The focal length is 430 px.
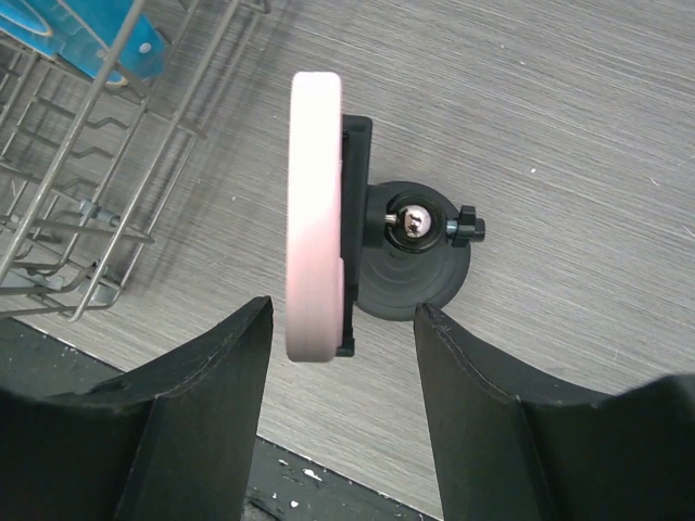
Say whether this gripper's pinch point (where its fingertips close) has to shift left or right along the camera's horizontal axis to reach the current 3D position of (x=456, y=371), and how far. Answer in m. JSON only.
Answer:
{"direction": "right", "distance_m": 0.025}

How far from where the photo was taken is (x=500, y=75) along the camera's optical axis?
0.349 metres

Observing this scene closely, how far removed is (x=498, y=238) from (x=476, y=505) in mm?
286

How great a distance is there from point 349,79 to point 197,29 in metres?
0.142

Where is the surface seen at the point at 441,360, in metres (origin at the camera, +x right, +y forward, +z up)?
(0.022, 0.102, -0.024)

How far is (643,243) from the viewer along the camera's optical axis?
33.5 cm

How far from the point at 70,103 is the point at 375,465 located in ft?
1.322

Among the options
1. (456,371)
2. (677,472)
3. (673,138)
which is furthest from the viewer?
(673,138)

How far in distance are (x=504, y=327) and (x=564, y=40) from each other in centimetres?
24.1

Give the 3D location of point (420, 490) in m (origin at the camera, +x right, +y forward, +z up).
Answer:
(0.057, 0.337, -0.184)

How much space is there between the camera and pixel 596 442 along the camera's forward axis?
4.5cm

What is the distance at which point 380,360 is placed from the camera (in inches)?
13.56

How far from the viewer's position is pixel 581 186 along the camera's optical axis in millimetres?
340

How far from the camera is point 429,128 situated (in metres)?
0.351

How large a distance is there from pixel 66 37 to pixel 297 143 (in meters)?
0.250

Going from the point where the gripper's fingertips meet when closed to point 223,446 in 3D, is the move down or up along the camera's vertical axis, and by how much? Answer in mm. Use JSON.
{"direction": "down", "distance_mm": 23}

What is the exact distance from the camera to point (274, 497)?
343 millimetres

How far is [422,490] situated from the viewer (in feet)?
1.105

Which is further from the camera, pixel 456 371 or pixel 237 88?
pixel 237 88

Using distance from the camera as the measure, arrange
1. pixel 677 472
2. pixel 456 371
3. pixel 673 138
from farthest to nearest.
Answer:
pixel 673 138
pixel 456 371
pixel 677 472

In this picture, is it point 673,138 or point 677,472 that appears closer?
point 677,472

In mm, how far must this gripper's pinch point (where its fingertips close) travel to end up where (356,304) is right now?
191

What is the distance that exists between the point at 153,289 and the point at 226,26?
22.1 centimetres

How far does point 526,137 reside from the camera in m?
0.345

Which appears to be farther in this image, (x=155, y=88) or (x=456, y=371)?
(x=155, y=88)

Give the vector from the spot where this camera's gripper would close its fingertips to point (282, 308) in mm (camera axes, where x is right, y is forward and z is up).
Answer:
(-52, 201, -22)

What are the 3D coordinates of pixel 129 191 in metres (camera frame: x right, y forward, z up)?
(-0.189, 0.364, 0.059)
